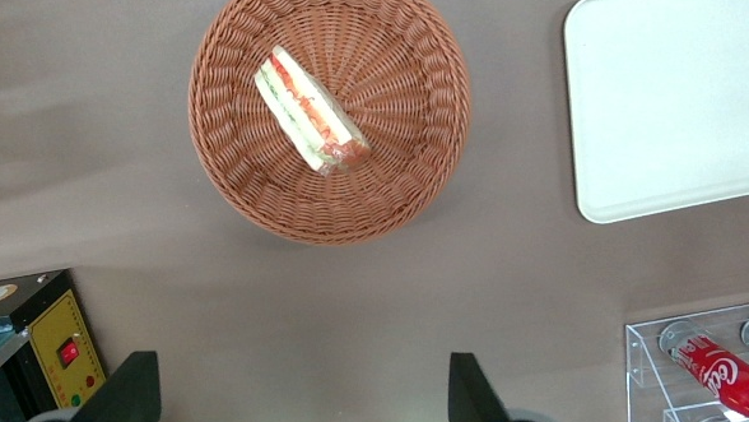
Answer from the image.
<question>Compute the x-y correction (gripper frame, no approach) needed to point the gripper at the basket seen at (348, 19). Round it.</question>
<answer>right 2 cm, up 18 cm</answer>
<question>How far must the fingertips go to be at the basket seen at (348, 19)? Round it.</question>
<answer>44 cm</answer>
